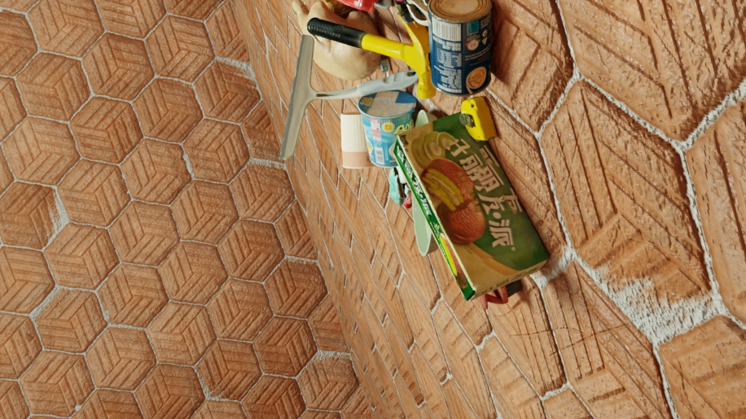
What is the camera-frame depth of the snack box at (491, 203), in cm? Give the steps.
Edges: (429, 122), (509, 282)
True size across the view ~ 24.2 cm
Size in pixels = sqrt((509 - 429)**2 + (282 - 122)**2) = 179 px
Focal length ~ 750 px
Depth = focal length * true size / size in pixels = 750 * 24.2 / 179 = 101.4 cm
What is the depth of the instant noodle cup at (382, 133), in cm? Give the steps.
Edges: (387, 90), (387, 167)
True size across the view ~ 13.0 cm
Size in pixels = 167 - 90 = 77 px
Depth = focal length * true size / size in pixels = 750 * 13.0 / 77 = 126.6 cm
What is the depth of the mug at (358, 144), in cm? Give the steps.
Edges: (352, 114), (357, 169)
True size across the view ~ 11.1 cm
Size in pixels = sqrt((357 - 352)**2 + (169 - 114)**2) = 55 px
Depth = focal length * true size / size in pixels = 750 * 11.1 / 55 = 151.4 cm
